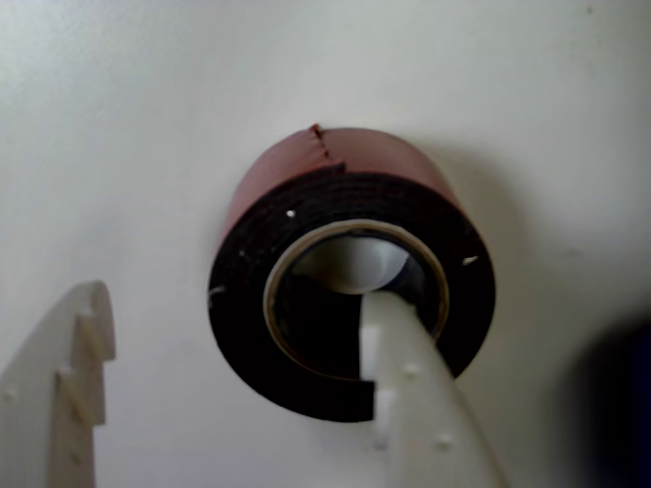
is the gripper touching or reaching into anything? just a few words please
one finger's at the roll's hole
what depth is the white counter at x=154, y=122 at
5.0 inches
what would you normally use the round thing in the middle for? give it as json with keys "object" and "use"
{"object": "roll of tape", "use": "sticking or sealing things"}
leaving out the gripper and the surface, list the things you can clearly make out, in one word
tape
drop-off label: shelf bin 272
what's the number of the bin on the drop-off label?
The drop-off label says bin 272.
